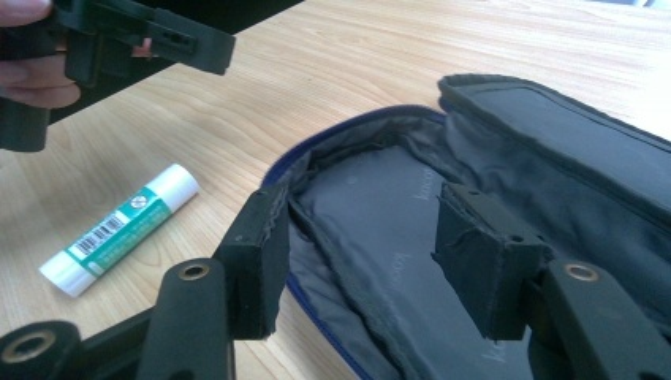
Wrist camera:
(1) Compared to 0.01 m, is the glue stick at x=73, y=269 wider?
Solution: yes
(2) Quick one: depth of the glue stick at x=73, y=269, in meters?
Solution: 0.190 m
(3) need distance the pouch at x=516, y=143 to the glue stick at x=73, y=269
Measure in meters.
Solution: 0.257 m
